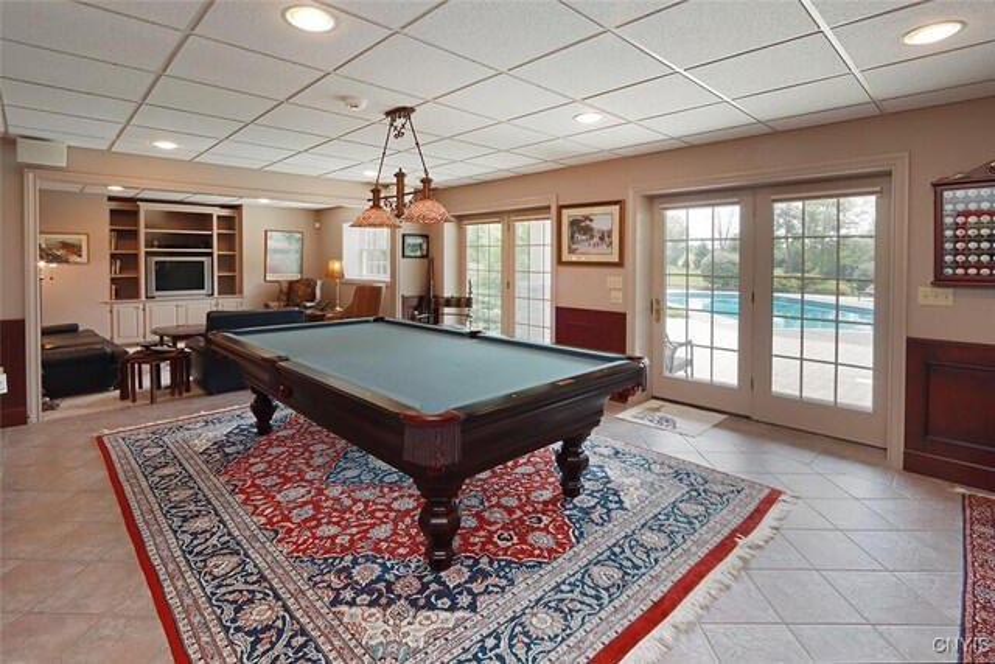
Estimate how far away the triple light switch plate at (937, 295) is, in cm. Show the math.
Edge pixels: (917, 295), (953, 297)
Actual span ≈ 23.1 cm
Span in the image = sqrt((953 - 917)^2 + (297 - 295)^2) = 36 px
Focal length ≈ 530 px
Depth = focal length * actual span / span in the image = 530 * 23.1 / 36 = 340.1 cm
